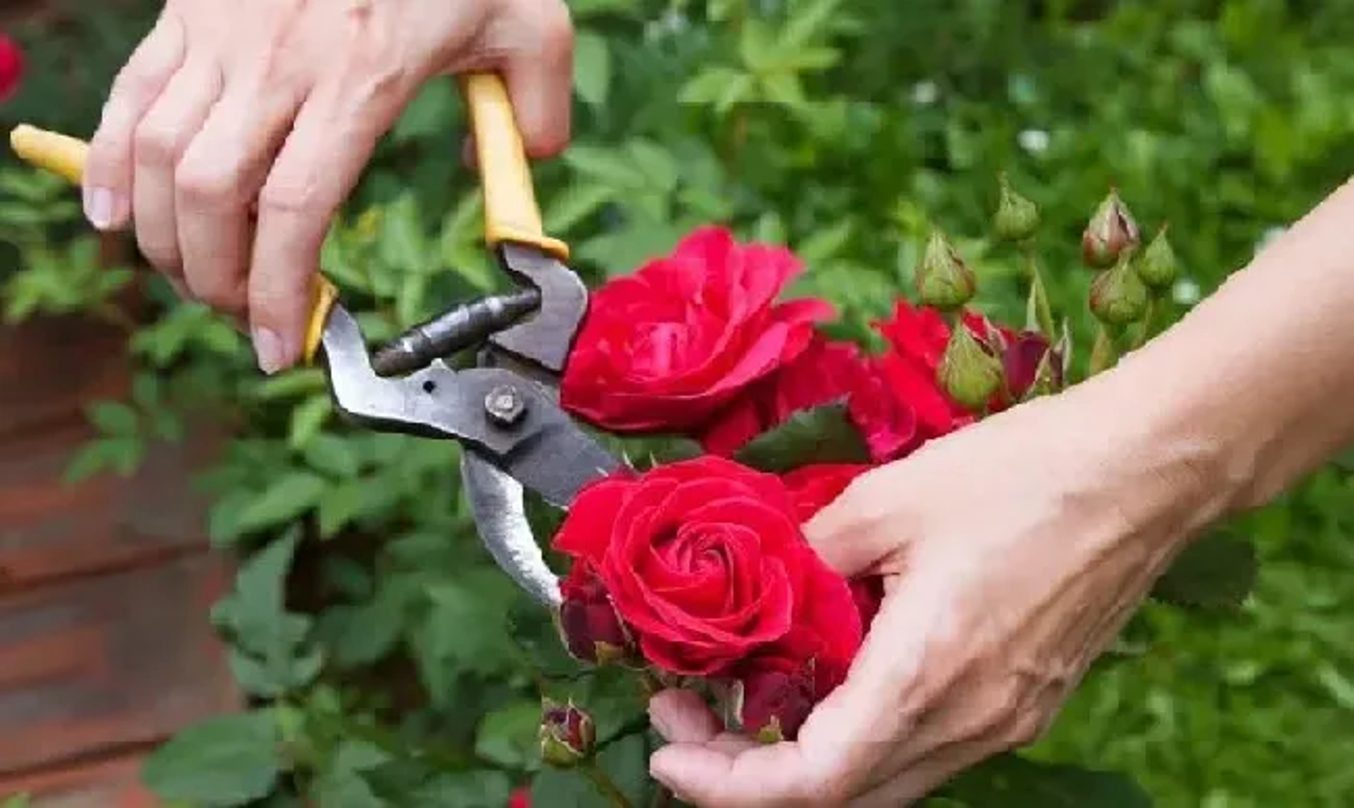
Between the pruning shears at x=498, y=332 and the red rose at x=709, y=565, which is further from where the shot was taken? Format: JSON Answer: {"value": "pruning shears"}
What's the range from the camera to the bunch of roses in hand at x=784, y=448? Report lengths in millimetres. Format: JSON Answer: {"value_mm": 689}
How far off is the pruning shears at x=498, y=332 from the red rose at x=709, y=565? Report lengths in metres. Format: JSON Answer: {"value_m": 0.15}
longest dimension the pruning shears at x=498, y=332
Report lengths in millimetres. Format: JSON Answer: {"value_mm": 192}
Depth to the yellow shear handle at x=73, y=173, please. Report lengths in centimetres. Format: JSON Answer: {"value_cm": 79}
